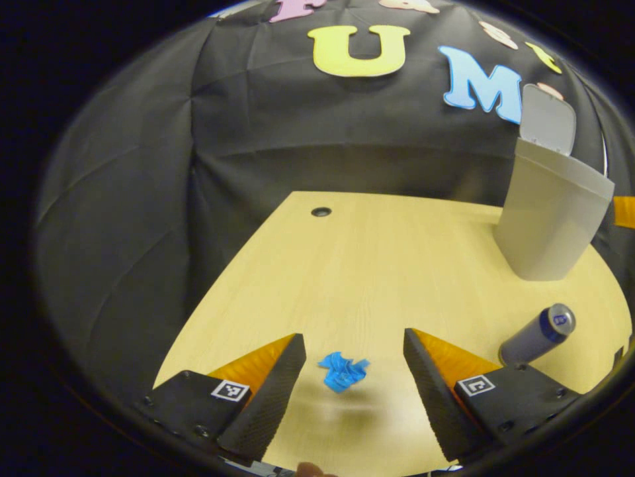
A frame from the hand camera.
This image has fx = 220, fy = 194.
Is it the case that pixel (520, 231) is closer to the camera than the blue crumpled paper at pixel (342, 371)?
no
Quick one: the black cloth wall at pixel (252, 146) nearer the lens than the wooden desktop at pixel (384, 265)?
no
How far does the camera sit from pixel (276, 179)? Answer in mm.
approx. 699 mm
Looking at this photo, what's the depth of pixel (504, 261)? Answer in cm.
approx. 32.3 cm
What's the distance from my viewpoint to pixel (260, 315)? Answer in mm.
approx. 297 mm
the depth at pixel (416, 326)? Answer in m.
approx. 0.249 m
